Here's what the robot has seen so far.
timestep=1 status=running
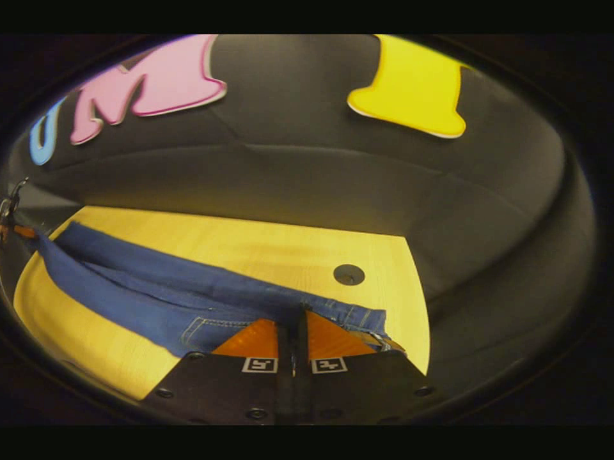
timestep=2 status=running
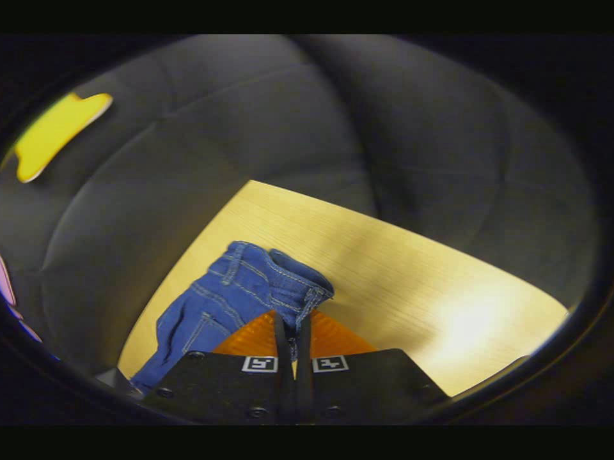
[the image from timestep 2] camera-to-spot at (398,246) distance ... 20 cm
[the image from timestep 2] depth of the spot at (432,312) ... 15 cm
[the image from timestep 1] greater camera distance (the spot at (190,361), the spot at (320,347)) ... the spot at (320,347)
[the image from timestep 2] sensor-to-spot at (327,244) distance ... 23 cm
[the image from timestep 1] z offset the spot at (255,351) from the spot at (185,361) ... 3 cm
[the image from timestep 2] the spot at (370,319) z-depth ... 17 cm
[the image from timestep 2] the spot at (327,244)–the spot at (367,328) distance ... 12 cm
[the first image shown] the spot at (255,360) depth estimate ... 7 cm
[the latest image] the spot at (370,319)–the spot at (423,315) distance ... 6 cm
